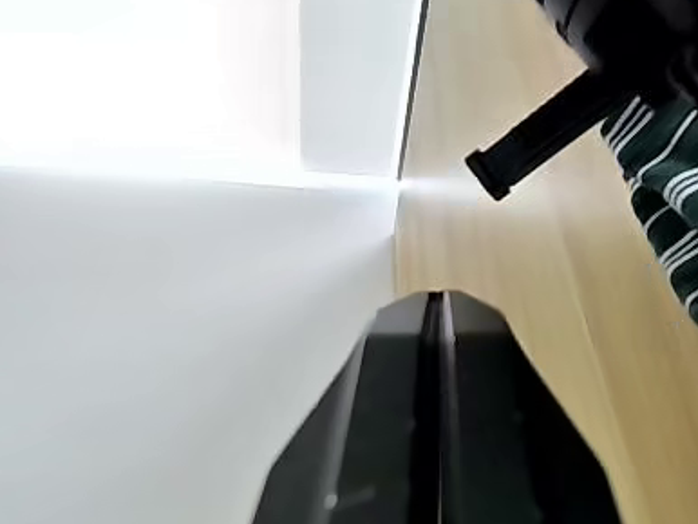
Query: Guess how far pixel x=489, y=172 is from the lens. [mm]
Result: 151mm
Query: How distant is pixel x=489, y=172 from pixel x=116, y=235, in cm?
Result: 79cm
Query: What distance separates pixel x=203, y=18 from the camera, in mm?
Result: 774mm
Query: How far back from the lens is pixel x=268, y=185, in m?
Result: 0.92m
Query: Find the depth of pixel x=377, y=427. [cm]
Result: 7cm
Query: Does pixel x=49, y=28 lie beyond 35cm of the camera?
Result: Yes
